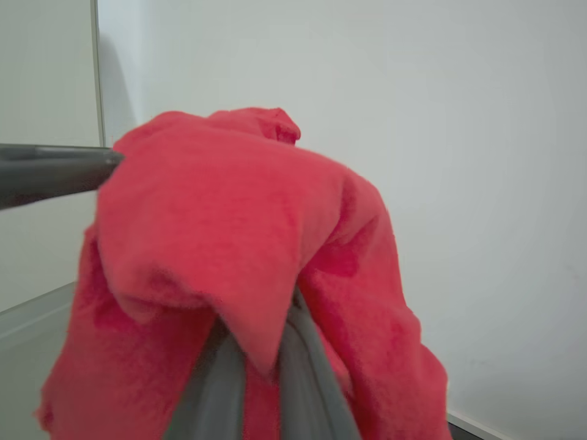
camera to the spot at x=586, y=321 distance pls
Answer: Looks like 47.2 centimeters.
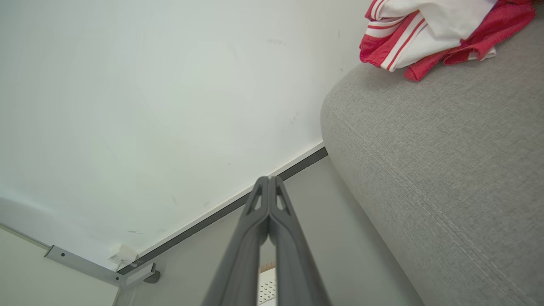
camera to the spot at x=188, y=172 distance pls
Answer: Looks like 76.2 centimeters.
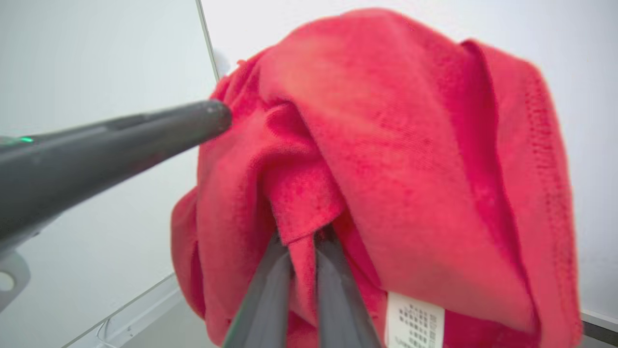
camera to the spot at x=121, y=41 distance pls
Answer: Looks like 51.3 centimeters.
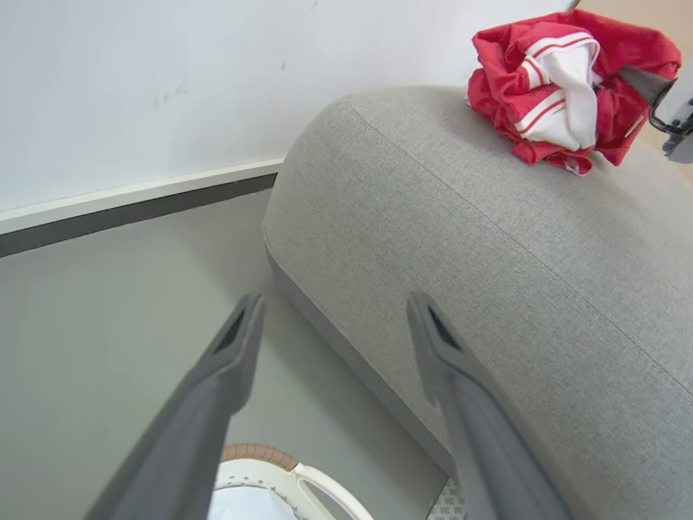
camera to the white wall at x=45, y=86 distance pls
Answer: Looks like 35.9 centimeters.
